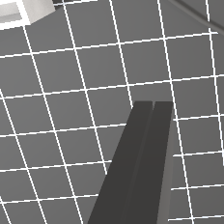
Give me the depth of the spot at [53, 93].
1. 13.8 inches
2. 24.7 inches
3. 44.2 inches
1.
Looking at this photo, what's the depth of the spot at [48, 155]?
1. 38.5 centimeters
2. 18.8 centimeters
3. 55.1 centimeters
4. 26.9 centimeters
1.
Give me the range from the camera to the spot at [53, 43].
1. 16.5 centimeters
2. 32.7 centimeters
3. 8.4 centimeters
2.
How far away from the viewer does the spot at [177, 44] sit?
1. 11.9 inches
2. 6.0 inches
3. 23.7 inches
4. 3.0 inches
1.
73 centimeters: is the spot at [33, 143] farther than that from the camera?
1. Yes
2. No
2.
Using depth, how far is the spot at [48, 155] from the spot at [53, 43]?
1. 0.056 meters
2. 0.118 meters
2.
